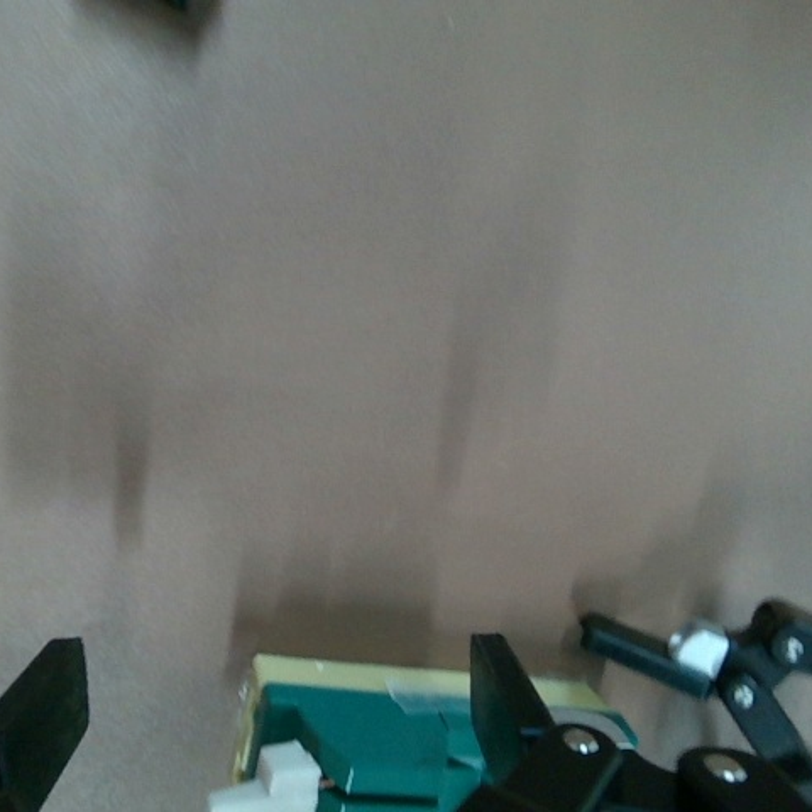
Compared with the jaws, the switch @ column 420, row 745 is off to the right.
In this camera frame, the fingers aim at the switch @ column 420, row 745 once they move down.
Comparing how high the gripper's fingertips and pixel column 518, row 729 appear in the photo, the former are higher.
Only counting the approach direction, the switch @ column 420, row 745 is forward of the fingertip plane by 7 millimetres.
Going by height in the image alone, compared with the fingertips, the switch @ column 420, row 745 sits lower.
